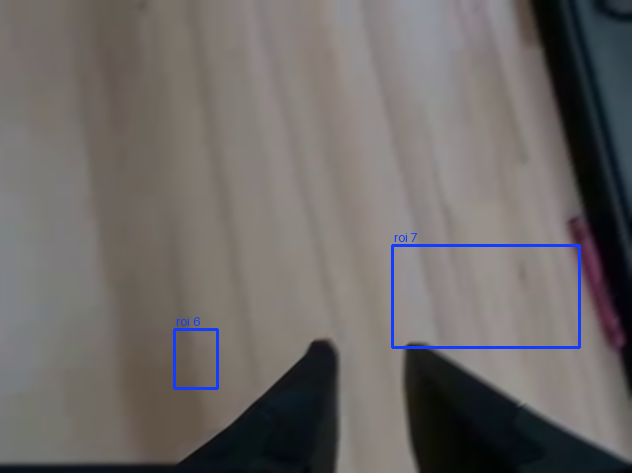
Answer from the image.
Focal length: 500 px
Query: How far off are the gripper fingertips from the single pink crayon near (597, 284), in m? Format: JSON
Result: {"value_m": 0.242}
